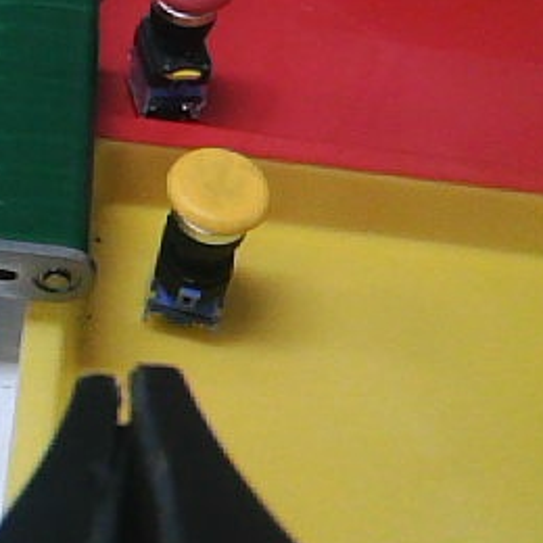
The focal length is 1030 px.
> The red tray at (x=437, y=19) doesn't move. Which way, right or left, does the yellow button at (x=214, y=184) need to travel in the image to reach it?
Right.
> To place the yellow button at the yellow tray at (x=512, y=406), which direction across the image would it travel, left or right?
Right.
> With the red tray at (x=437, y=19) as the destination, does the yellow button travel closer to the camera or farther from the camera?
Farther.
